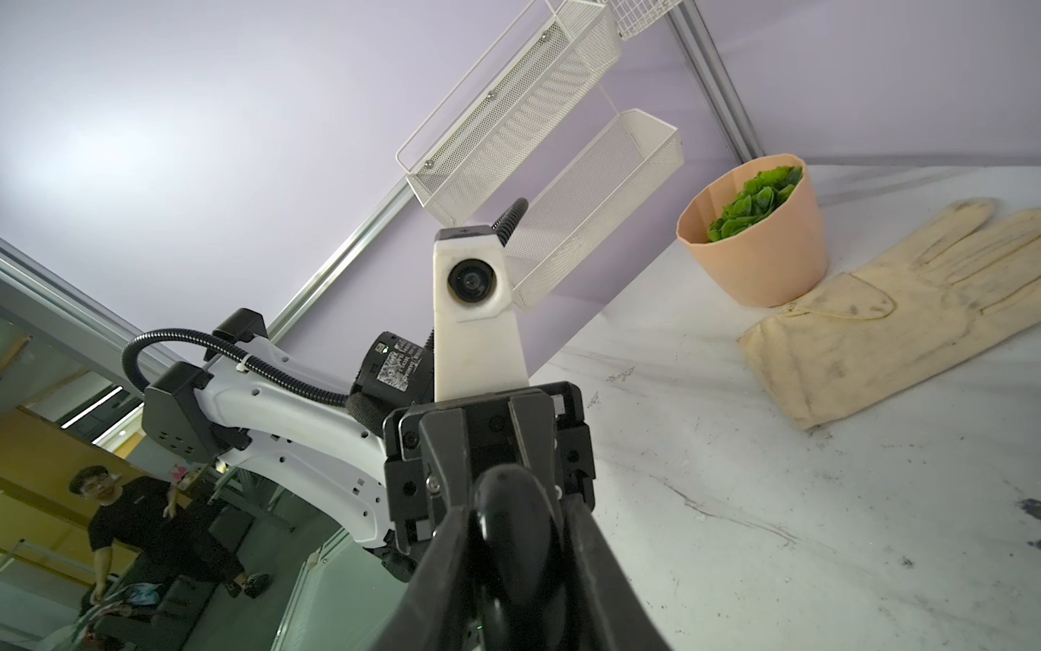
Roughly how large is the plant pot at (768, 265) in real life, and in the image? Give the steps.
Actual size ≈ 16.3 cm
Opposite edges: (722, 176), (811, 287)
Size in the image = sqrt((811 - 722)^2 + (287 - 176)^2) = 142 px
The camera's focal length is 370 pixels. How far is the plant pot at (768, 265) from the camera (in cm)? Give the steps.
Distance from the camera = focal length * actual size / size in the image = 370 * 16.3 / 142 = 42.5 cm
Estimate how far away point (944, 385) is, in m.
0.286
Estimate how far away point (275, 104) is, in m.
0.548
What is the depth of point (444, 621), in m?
0.061
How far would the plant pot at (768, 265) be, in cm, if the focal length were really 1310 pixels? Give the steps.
Distance from the camera = focal length * actual size / size in the image = 1310 * 16.3 / 142 = 150.4 cm
